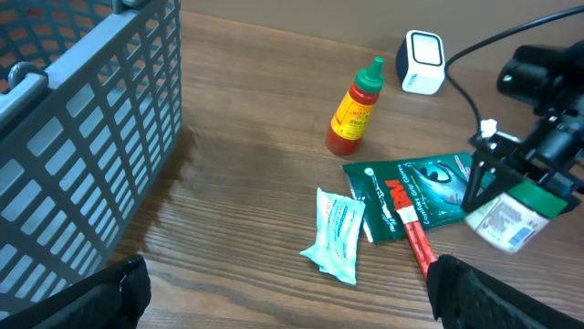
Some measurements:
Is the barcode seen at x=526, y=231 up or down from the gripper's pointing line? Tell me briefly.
Move the gripper down.
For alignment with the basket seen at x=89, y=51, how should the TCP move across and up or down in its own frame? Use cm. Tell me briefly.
Go 12.9 centimeters left and 5.5 centimeters up.
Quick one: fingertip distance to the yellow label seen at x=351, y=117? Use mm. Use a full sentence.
Measured from the fingertips, the yellow label seen at x=351, y=117 is 392 millimeters away.
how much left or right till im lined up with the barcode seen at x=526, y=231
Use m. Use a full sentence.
The lateral offset of the barcode seen at x=526, y=231 from the gripper fingertips is 0.264 meters right.
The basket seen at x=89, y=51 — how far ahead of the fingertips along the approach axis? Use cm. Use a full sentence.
The along-axis distance from the fingertips to the basket seen at x=89, y=51 works out to 12.9 centimeters.
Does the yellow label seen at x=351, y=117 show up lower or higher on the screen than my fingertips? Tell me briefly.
The yellow label seen at x=351, y=117 is higher in the picture.
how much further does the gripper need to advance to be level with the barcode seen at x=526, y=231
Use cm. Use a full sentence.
The barcode seen at x=526, y=231 lies ahead of the gripper tips, along the gripper axis, by 19.5 centimeters.
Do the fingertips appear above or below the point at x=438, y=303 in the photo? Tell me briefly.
The fingertips appear above the point at x=438, y=303 in the photo.
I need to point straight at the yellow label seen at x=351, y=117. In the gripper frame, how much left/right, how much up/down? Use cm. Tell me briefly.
Shift 9.0 centimeters right and 6.4 centimeters down.
